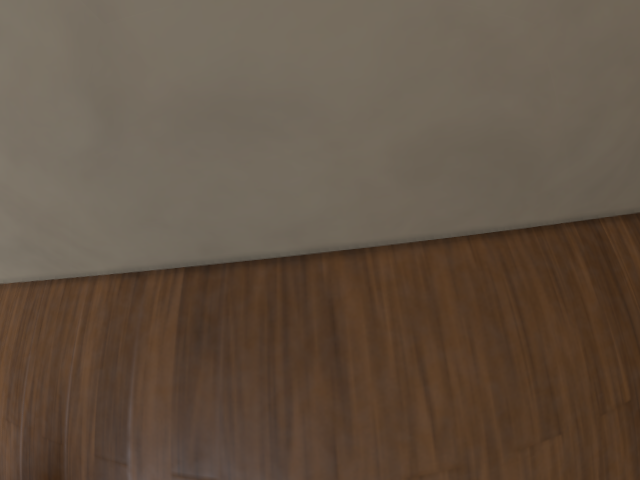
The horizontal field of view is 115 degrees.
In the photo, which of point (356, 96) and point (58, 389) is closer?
point (356, 96)

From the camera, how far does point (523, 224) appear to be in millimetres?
821

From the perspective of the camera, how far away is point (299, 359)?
2.404ft

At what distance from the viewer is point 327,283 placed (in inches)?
32.72

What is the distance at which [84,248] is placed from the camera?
0.784 metres

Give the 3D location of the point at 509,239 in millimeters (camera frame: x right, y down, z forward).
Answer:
(559, -1, 829)

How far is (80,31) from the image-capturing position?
0.301 metres

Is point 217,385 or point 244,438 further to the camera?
point 217,385

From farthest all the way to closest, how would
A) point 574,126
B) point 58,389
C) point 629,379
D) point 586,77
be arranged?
point 58,389, point 629,379, point 574,126, point 586,77

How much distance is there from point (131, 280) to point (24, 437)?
2.513 feet

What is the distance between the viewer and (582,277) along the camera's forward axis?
2.384ft

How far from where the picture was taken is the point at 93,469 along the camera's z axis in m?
0.584

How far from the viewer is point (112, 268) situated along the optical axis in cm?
89.5

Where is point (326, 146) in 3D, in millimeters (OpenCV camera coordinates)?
(12, -168, 558)

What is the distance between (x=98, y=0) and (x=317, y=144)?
17.23 inches

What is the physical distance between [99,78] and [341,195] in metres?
0.523

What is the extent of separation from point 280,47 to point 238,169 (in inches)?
10.33

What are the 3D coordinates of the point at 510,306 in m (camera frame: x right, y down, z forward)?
(0.502, 0.175, 0.727)

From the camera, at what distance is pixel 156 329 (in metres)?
0.810

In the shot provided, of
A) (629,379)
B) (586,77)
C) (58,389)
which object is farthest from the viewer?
(58,389)

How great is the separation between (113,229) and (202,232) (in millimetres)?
253

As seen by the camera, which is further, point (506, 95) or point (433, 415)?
point (433, 415)

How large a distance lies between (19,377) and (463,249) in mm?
1613
